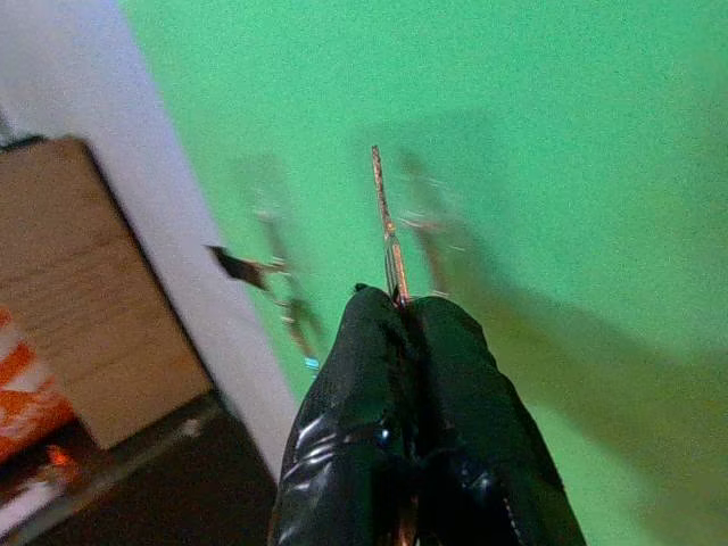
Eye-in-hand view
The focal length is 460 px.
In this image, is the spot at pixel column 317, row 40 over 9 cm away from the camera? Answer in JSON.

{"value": true}

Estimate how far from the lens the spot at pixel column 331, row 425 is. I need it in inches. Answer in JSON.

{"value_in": 2.4}

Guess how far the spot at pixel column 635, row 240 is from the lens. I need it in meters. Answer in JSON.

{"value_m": 0.077}

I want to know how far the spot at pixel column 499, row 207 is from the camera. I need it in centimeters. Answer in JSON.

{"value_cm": 9.6}

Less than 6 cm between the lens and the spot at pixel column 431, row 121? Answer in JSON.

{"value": false}

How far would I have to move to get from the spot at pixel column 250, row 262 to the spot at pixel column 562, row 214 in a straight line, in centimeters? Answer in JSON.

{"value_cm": 19.8}

